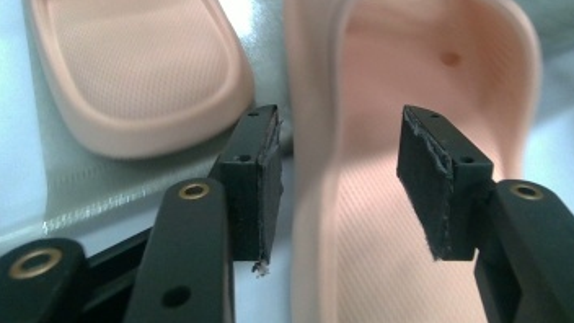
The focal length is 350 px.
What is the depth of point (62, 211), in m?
0.143
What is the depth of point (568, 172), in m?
0.193
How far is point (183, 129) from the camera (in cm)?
14.8
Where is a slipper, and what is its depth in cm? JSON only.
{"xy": [145, 67], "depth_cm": 15.6}
